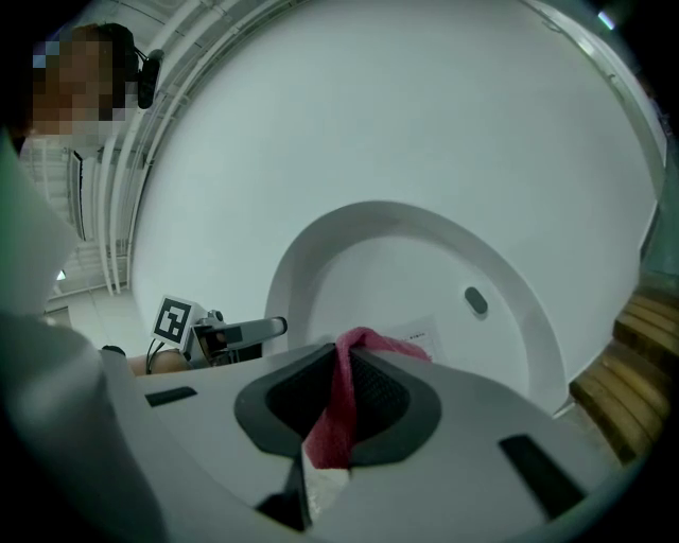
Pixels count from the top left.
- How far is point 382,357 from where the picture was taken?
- 0.085 metres
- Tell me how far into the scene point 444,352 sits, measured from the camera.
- 0.193 metres
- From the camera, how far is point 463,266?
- 0.191 metres
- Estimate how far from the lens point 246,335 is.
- 0.172 metres
